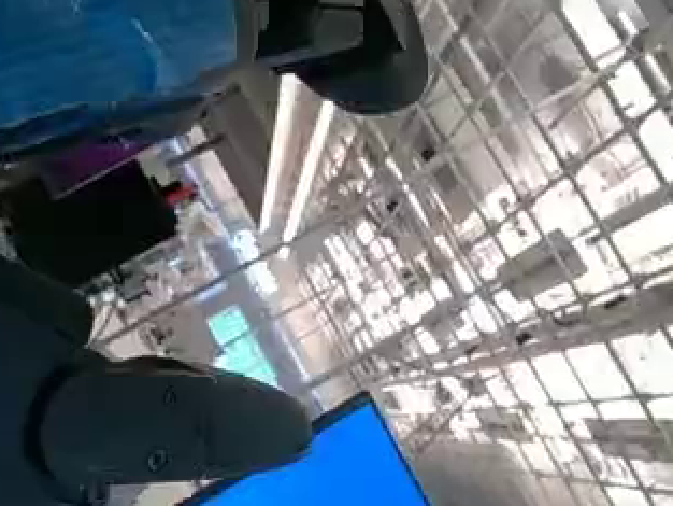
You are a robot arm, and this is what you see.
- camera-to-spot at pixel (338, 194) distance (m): 5.8
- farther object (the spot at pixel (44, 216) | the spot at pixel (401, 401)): spot at pixel (401, 401)
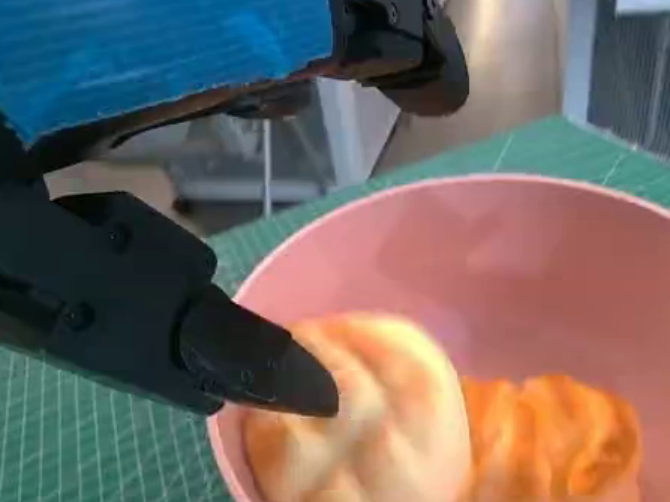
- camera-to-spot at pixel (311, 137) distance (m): 1.3
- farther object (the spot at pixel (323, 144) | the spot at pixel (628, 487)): spot at pixel (323, 144)
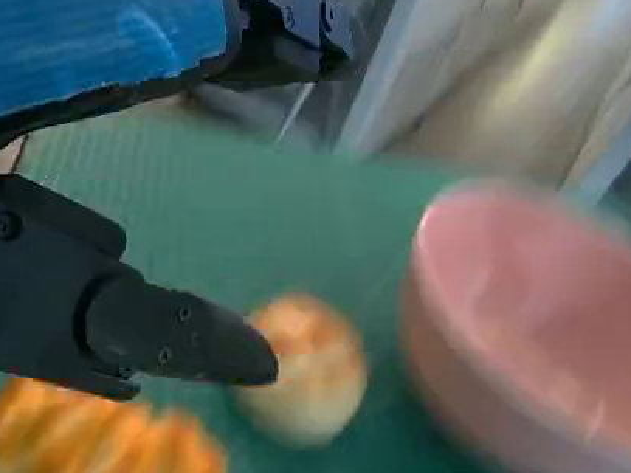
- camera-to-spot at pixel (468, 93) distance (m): 2.1
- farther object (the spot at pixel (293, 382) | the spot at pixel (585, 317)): spot at pixel (585, 317)
